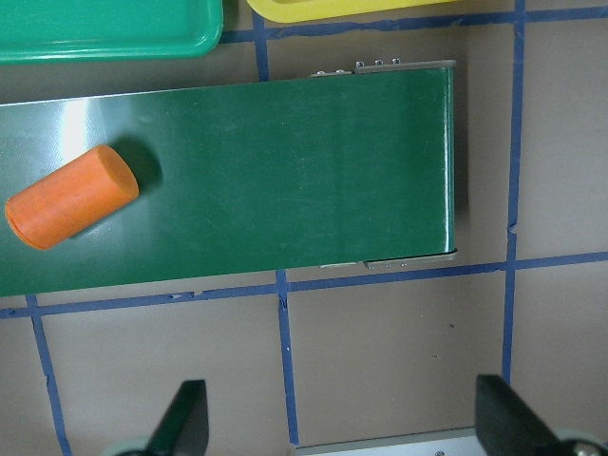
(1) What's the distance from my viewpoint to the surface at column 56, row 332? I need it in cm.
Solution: 44.3
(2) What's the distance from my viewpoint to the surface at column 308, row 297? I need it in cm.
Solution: 45.3
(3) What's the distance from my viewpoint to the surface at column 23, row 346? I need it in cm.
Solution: 44.5
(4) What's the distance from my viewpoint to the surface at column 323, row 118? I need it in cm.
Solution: 34.4
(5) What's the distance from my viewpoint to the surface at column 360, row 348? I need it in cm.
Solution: 47.1
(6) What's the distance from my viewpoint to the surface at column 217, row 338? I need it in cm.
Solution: 45.7
